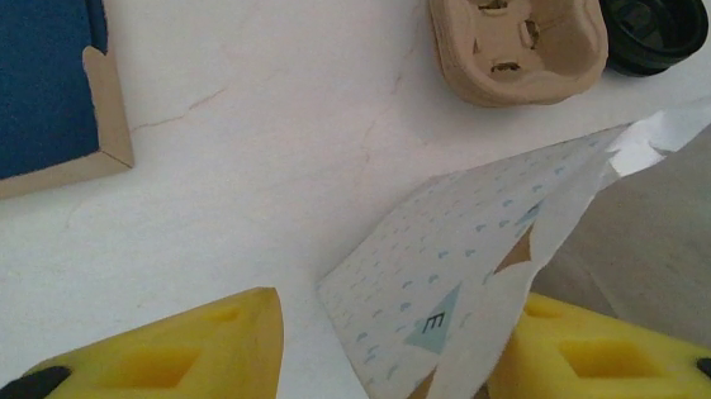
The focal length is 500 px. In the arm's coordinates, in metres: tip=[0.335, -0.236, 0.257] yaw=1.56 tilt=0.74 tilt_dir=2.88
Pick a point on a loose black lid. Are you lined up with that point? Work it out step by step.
Loose black lid: at (652, 14)
Spot straight below the gripper: (301, 277)
Gap right in the picture ≈ 0.265 m
Gap up in the picture ≈ 0.193 m
Picture right, in the arm's axes = (cos(yaw), sin(yaw)) = (cos(1.56), sin(1.56)) = (0.011, 1.000)
Picture up, in the arm's axes = (-sin(yaw), cos(yaw)) = (-1.000, 0.011)
Move = gap right · picture right + gap up · picture up = 0.265 · (0.011, 1.000) + 0.193 · (-1.000, 0.011) = (-0.190, 0.267) m
Goal = tip + move = (0.335, -0.236) + (-0.190, 0.267) = (0.145, 0.031) m
Length of the move = √((-0.190)² + 0.267²) = 0.328 m
Lined up (within 0.02 m)? 0.328 ≥ 0.02, so no
